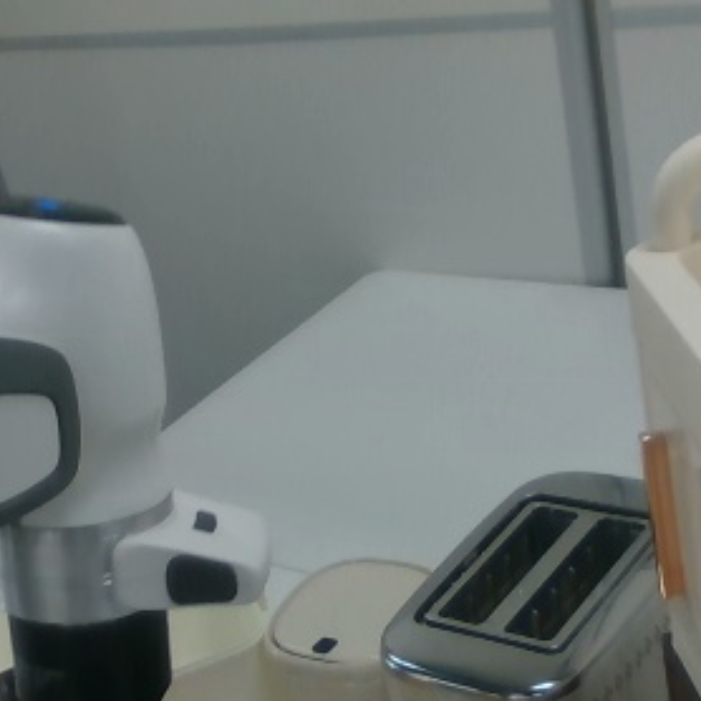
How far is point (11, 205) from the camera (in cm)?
62.4
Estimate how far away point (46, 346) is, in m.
0.62
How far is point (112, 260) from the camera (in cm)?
63.0
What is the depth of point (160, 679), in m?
0.72
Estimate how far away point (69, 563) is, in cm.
66.6
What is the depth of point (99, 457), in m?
0.65
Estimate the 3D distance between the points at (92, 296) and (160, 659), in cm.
18.1
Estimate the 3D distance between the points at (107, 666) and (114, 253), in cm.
18.8
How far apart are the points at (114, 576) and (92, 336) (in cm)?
10.8
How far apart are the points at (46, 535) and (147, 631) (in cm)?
7.3
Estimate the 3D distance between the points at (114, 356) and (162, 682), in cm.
16.7
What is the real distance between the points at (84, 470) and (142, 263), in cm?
9.1
